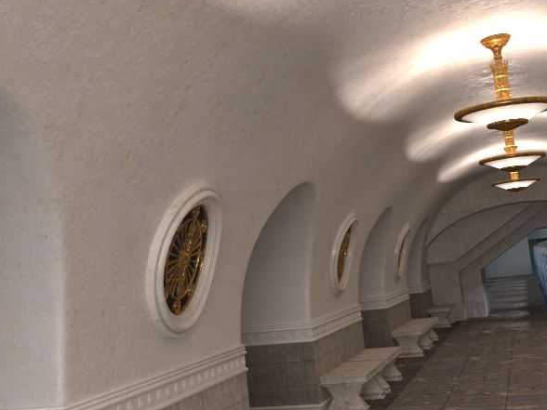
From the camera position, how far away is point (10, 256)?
192 inches

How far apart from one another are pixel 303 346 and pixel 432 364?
4.91 m

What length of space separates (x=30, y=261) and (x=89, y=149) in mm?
780

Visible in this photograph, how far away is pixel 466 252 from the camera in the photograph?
76.3 feet

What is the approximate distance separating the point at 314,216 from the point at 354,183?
4.54 ft

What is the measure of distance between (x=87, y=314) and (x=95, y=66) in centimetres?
169

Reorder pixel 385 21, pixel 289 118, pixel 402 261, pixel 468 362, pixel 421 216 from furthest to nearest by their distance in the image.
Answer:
pixel 421 216 > pixel 402 261 > pixel 468 362 > pixel 289 118 > pixel 385 21

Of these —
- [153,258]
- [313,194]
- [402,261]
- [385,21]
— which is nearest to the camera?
[153,258]

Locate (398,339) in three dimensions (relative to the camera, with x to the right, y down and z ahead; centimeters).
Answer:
(244, 263, 1638)

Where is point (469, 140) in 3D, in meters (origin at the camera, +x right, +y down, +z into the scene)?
(3.56, -1.17, 15.13)

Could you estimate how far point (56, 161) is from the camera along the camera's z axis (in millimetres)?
4441

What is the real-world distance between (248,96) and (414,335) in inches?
429

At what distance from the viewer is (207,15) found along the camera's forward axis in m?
4.88

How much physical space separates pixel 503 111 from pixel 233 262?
9.74 feet

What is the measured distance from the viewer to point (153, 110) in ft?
16.9

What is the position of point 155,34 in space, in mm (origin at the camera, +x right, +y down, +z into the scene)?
(-664, -960, 4596)

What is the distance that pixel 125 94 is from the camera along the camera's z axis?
15.6 ft

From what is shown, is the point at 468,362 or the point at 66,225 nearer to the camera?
the point at 66,225

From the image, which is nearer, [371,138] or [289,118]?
[289,118]

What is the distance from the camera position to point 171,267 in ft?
20.8

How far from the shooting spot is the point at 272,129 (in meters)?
7.23

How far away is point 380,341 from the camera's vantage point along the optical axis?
645 inches

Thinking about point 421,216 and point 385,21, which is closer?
point 385,21
